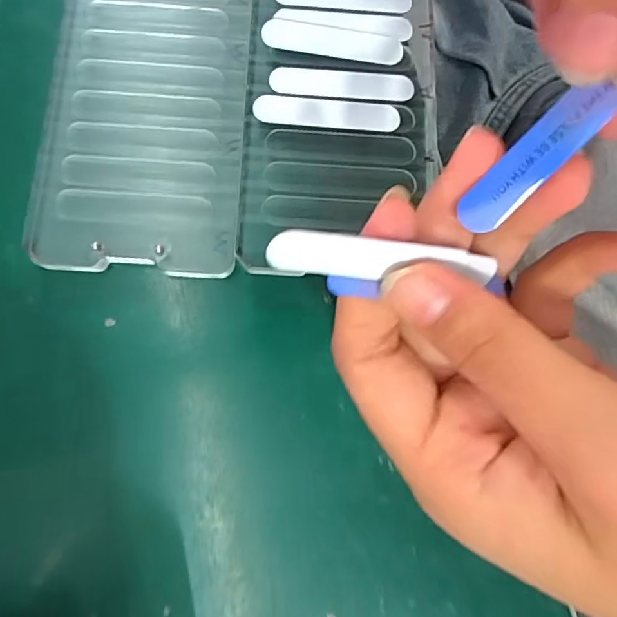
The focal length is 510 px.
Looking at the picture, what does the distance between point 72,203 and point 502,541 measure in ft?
0.49

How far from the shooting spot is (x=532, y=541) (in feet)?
0.39

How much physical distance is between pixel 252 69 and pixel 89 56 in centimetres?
5.8

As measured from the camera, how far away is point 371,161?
0.17m

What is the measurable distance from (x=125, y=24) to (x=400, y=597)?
0.697 ft

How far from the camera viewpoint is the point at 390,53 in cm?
17.7

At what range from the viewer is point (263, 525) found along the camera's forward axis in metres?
0.17

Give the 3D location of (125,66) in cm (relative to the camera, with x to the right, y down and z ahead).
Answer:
(-6.5, -8.6, 16.6)

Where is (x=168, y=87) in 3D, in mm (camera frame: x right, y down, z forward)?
(-50, -78, 168)

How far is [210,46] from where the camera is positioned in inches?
6.72

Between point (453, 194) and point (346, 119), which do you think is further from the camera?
point (346, 119)

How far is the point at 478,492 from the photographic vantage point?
12.0cm

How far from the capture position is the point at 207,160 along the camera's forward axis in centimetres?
16.9

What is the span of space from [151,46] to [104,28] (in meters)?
0.02

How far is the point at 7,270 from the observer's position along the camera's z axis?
0.553 feet

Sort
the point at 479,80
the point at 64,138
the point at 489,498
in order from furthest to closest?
the point at 479,80 → the point at 64,138 → the point at 489,498

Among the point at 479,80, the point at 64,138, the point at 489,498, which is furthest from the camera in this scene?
the point at 479,80

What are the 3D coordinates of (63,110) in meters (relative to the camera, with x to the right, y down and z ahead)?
(-0.085, -0.068, 0.163)

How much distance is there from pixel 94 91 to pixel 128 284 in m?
0.07

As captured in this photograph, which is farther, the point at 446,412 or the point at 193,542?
the point at 193,542

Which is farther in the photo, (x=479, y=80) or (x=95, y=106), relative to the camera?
(x=479, y=80)

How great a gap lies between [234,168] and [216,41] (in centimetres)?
4.9

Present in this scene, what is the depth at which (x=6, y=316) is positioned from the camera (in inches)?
6.65
